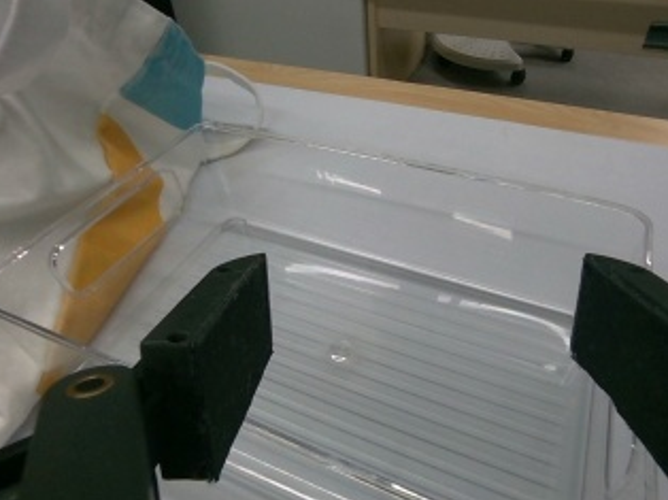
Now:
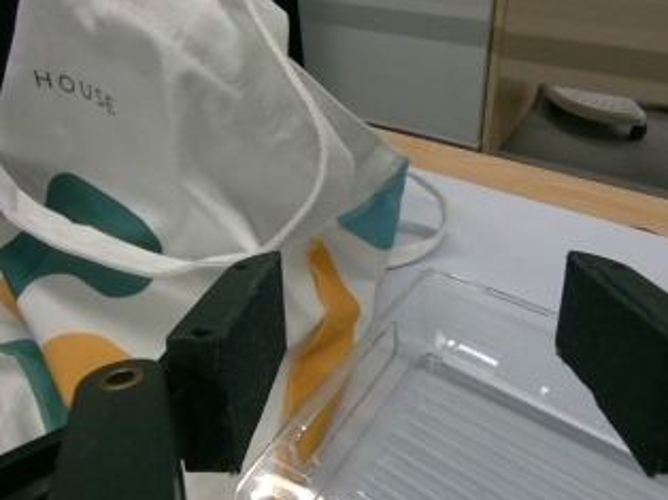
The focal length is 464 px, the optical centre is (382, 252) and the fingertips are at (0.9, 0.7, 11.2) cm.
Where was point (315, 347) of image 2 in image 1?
[113, 213]
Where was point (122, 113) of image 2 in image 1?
out of view
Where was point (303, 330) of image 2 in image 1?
[80, 184]
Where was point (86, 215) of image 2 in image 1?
out of view
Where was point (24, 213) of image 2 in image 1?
out of view
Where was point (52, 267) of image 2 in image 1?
out of view
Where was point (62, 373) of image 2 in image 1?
out of view
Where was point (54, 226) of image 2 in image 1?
out of view
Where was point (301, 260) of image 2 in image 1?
[87, 133]
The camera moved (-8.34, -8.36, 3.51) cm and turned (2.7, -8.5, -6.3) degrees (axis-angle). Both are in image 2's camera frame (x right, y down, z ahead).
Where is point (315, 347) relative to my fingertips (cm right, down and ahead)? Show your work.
In image 1: (113, 213)
Lens distortion: small
Corrected for the turn = (113, 213) rotated by (-2.7, 8.5, 6.3) degrees = (203, 213)
Parallax in y = 213 - 347 = -134 px
Pixels from centre = 213 - 252 = -39 px
Depth = (focal length × move down - pixels from centre × move ahead) / parallax = (464 × (-8.36) - (-39) × 3.51) / (-134) = (-3879.04 - (-136.89)) / (-134) = -3742.15 / (-134) = 27.9 cm
Right of the camera = (x - centre x) × depth / focal length = (315 - 382) × 27.9 / 464 = -4.0 cm
Down from the camera = (y - centre y) × depth / focal length = (347 - 252) × 27.9 / 464 = 5.7 cm
From the fingertips = (right, down, depth) - fingertips = (-4.0, 5.7, 27.9) - (0.9, 0.7, 11.2) = (-4.9, 5.0, 16.7) cm
If I closed now, would that point be between the fingertips? no
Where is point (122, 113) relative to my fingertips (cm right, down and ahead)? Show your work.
In image 1: out of view, so can't triangulate
Estimated depth ≈ 23.1 cm
Right of the camera ≈ -13.1 cm
Down from the camera ≈ -7.0 cm
From the fingertips = (right, down, depth) - fingertips = (-13.1, -7.0, 23.1) - (0.9, 0.7, 11.2) = (-14.0, -7.7, 11.9) cm
If I closed now, would that point be between the fingertips? no
